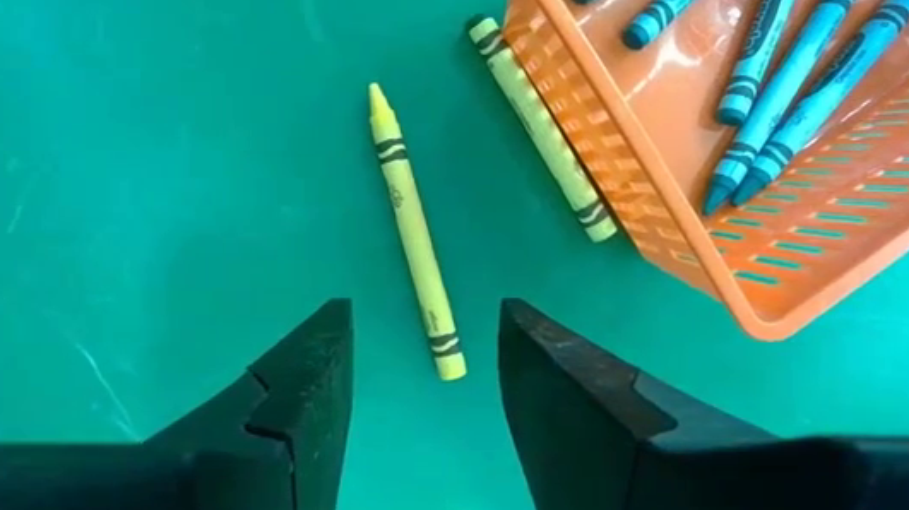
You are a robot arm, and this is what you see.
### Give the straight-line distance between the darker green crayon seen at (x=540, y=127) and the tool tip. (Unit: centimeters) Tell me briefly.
Around 8.8 centimeters, I'd say.

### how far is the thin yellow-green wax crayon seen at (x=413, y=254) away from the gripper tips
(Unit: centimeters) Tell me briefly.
Roughly 6.0 centimeters.

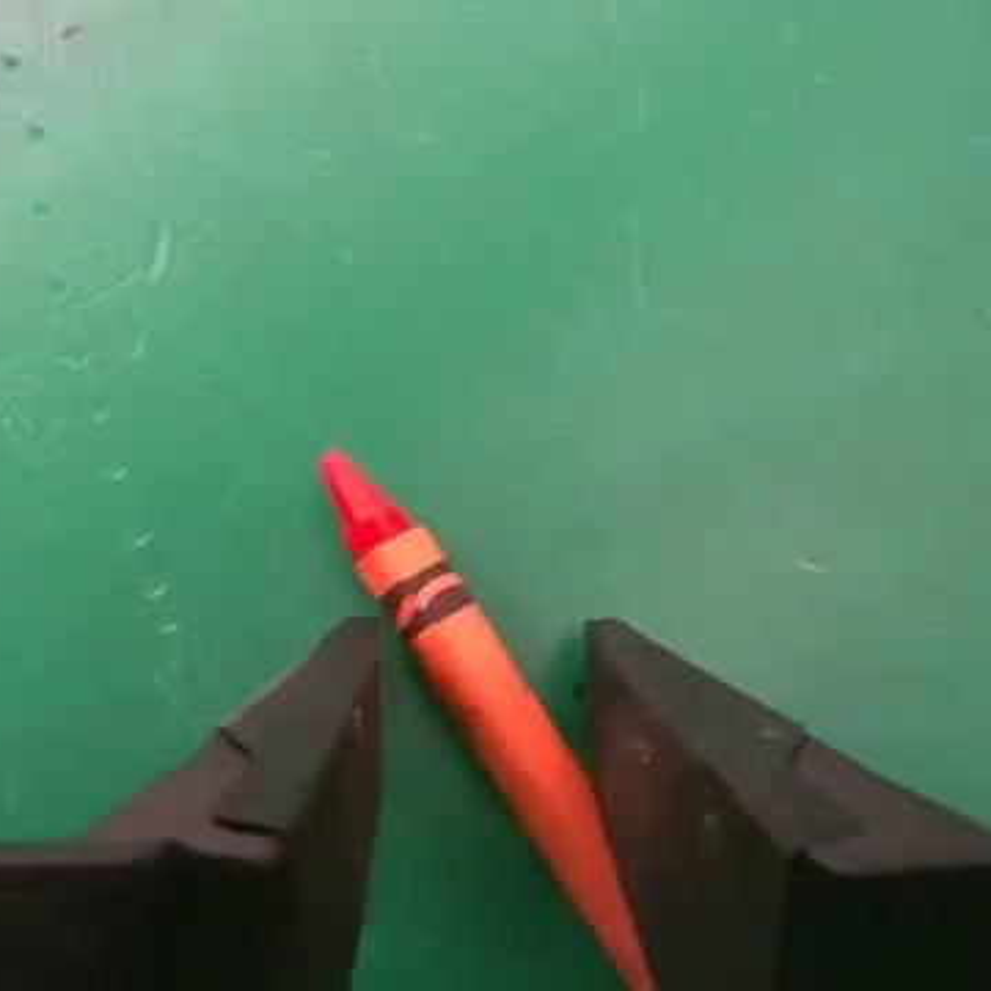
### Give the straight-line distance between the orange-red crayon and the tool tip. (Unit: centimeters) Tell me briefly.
Around 0.7 centimeters, I'd say.

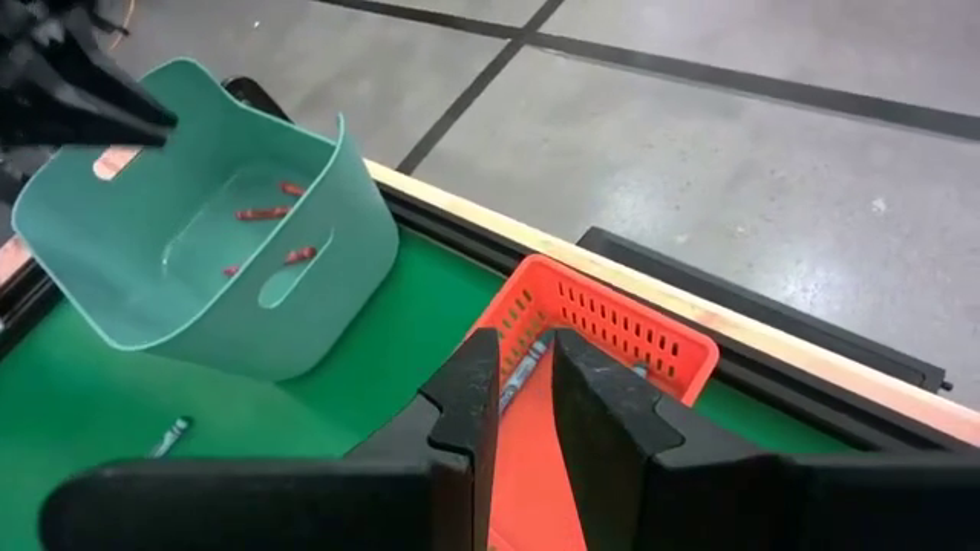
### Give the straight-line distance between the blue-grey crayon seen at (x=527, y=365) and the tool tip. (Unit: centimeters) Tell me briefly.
Around 19.5 centimeters, I'd say.

